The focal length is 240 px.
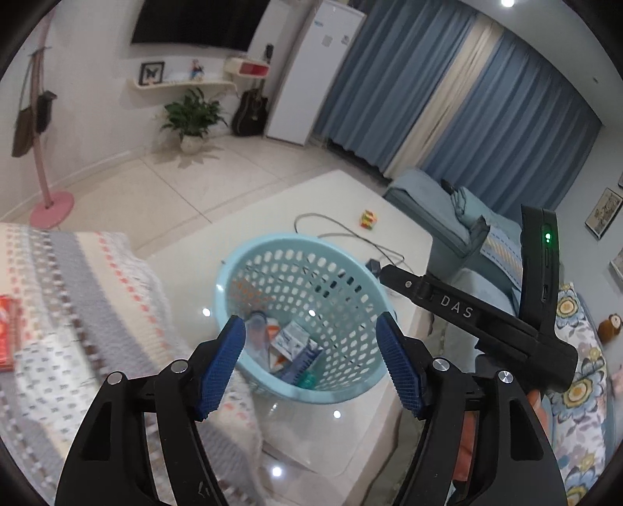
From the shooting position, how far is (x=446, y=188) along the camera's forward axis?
6.338ft

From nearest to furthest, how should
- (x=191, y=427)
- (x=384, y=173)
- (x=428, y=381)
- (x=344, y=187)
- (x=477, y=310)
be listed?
(x=191, y=427), (x=428, y=381), (x=477, y=310), (x=344, y=187), (x=384, y=173)

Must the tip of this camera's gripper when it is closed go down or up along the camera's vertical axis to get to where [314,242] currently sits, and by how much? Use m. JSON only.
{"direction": "up", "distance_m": 0.060}

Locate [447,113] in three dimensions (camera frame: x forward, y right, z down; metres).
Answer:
(1.747, 1.330, -1.409)

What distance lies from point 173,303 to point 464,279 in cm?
135.3

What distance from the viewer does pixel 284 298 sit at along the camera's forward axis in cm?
48.6

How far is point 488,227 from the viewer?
3.894 ft

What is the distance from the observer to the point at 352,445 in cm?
39.8

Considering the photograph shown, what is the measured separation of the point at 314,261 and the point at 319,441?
0.375m

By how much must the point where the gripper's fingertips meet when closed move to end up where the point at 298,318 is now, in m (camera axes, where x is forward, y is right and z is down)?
(0.390, -0.030, 0.100)

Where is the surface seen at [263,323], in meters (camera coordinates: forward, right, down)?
(0.449, -0.093, 0.128)

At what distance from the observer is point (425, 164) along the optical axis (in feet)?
7.005

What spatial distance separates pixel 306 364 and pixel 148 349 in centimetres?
34.8

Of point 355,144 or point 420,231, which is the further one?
point 355,144

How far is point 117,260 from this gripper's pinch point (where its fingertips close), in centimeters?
20.3

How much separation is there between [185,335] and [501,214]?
2.659m

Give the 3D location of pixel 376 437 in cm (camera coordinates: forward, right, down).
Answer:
(77.2, 27.3, 75.8)

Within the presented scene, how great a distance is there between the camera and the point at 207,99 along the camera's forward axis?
1.572 metres

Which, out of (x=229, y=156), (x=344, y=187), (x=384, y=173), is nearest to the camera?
(x=344, y=187)

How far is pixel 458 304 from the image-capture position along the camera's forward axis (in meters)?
0.115

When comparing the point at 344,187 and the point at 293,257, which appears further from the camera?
the point at 344,187

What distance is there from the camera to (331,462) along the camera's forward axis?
358 mm

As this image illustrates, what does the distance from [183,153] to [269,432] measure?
1.954 m

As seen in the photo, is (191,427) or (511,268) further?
(511,268)

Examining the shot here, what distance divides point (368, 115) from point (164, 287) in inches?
98.18

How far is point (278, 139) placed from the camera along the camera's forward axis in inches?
92.56

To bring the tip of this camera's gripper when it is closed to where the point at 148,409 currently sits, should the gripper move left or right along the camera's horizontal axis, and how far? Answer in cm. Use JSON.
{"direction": "left", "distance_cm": 5.7}
